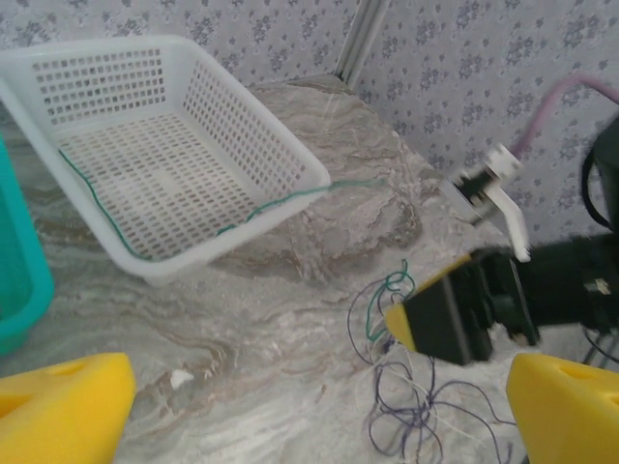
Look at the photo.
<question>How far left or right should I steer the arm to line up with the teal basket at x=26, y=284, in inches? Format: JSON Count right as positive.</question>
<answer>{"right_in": -9.5}</answer>
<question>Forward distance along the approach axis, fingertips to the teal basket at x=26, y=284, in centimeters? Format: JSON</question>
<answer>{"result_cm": 19.0}</answer>
